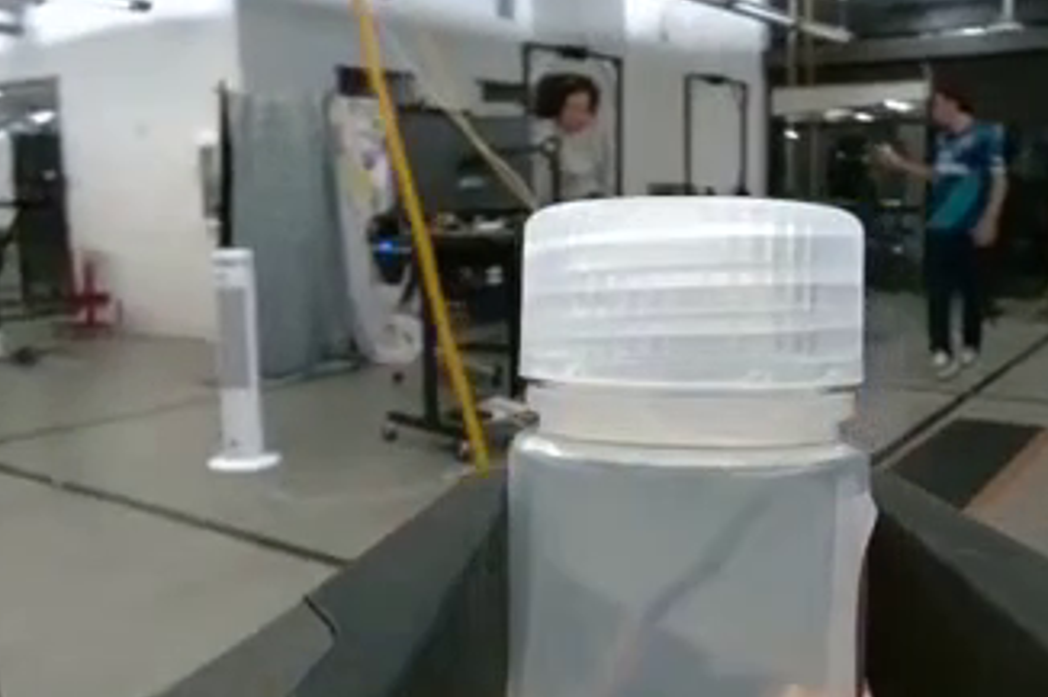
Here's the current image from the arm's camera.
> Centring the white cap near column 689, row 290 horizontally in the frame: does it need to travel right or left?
Left.
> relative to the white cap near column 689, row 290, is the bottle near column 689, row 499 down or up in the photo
Down.
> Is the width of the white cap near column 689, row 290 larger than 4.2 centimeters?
Nope.
